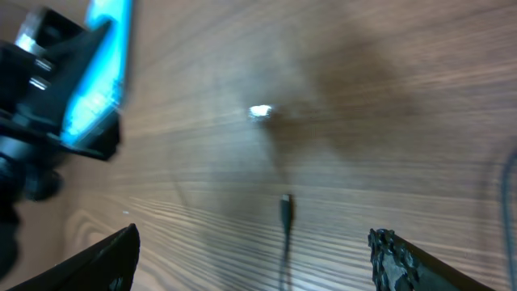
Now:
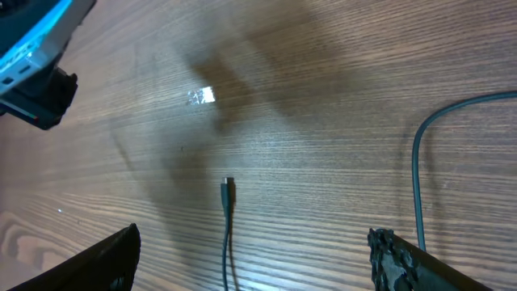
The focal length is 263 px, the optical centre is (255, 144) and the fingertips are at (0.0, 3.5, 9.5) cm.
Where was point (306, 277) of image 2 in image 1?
out of view
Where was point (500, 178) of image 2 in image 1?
out of view
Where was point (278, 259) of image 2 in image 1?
[338, 282]
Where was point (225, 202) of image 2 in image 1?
[284, 219]
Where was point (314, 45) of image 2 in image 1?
[383, 66]
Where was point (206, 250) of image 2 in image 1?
[263, 265]
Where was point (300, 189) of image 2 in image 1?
[365, 212]
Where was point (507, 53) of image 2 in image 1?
out of view
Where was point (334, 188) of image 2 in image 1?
[404, 214]
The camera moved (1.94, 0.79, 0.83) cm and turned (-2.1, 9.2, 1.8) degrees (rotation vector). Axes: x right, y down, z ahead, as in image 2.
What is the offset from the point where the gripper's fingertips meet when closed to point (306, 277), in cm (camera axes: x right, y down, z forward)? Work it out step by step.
Match in image 1: out of view, so can't triangulate
Estimated depth ≈ 23.0 cm
Right of the camera = (x - centre x) × depth / focal length = (306 - 255) × 23.0 / 263 = 4.5 cm
Down from the camera = (y - centre y) × depth / focal length = (277 - 144) × 23.0 / 263 = 11.6 cm
From the fingertips = (right, down, depth) - fingertips = (4.5, 11.6, 23.0) - (0.0, 3.5, 9.5) = (4.5, 8.1, 13.5) cm
Between the fingers? no
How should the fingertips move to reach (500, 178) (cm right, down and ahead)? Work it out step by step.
Match in image 1: out of view, so can't triangulate
Estimated depth ≈ 16.8 cm
Right of the camera ≈ 15.8 cm
Down from the camera ≈ 2.2 cm
From the fingertips = (right, down, depth) - fingertips = (15.8, 2.2, 16.8) - (0.0, 3.5, 9.5) = (15.8, -1.3, 7.3) cm
Between the fingers? no
